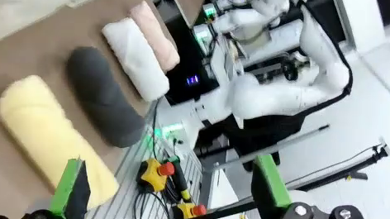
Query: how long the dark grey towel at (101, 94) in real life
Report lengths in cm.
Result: approximately 21.0cm
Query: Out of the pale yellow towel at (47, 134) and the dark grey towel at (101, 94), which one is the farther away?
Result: the dark grey towel
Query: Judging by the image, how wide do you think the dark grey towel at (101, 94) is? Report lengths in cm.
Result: approximately 8.3cm
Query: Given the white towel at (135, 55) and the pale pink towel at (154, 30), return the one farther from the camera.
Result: the pale pink towel
